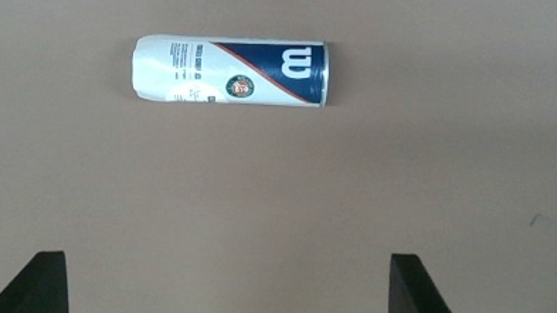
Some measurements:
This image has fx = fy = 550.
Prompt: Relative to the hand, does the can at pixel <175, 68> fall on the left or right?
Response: left

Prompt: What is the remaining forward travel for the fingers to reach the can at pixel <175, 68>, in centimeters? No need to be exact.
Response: 43

